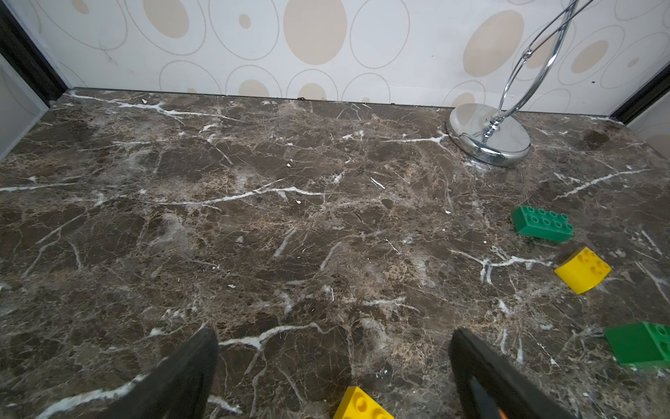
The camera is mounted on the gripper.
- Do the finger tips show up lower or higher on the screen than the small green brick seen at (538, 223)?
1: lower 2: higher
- 1: lower
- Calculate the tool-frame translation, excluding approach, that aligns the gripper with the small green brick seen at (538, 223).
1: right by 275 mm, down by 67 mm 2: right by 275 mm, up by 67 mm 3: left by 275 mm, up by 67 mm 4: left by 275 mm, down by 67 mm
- 1: right by 275 mm, down by 67 mm
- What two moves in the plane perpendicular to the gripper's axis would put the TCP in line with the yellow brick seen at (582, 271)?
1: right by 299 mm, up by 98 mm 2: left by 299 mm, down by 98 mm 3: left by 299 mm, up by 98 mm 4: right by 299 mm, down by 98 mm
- 4: right by 299 mm, down by 98 mm
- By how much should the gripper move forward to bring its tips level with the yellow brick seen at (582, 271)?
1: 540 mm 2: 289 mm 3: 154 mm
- 3: 154 mm
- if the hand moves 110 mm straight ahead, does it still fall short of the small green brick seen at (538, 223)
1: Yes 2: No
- 1: Yes
